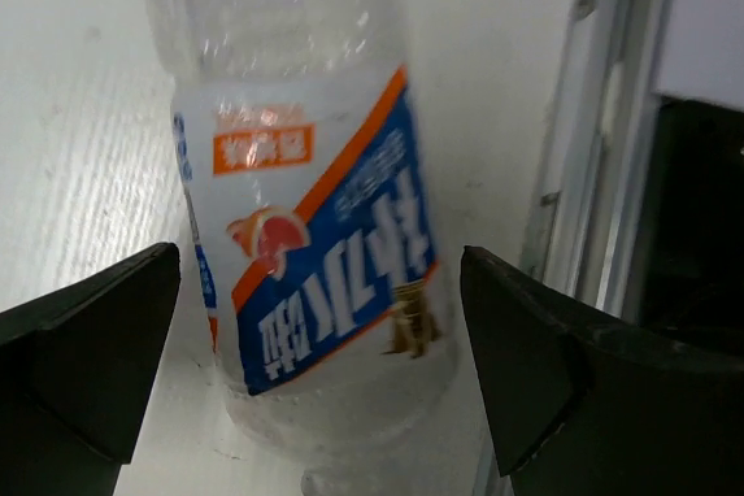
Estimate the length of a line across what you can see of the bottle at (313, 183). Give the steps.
True span: about 5.3 cm
Endpoints: (189, 206), (418, 165)
Span in pixels = sqrt((418 - 189)^2 + (206 - 165)^2) = 233 px
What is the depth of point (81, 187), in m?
0.170
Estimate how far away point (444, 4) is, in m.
0.187
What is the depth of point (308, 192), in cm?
11.3
